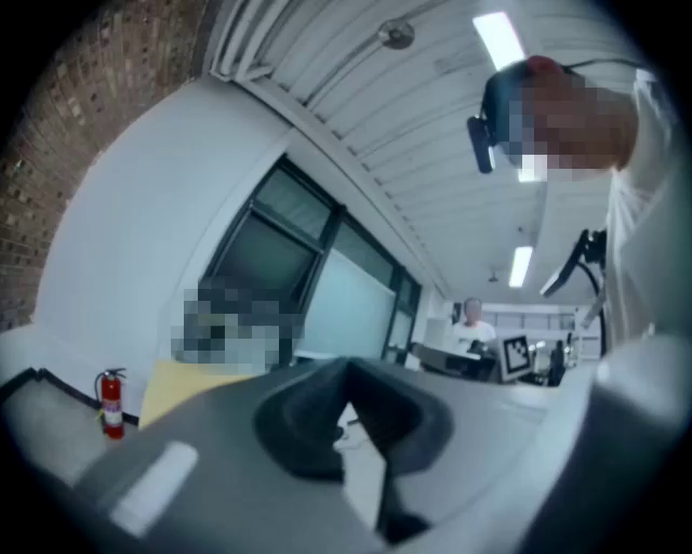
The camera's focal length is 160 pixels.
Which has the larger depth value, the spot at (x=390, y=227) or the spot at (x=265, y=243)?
the spot at (x=390, y=227)
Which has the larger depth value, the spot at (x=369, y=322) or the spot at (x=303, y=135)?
the spot at (x=369, y=322)
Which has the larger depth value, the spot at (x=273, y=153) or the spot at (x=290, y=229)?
the spot at (x=290, y=229)
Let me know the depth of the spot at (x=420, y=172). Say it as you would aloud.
one hundred fifty-one centimetres
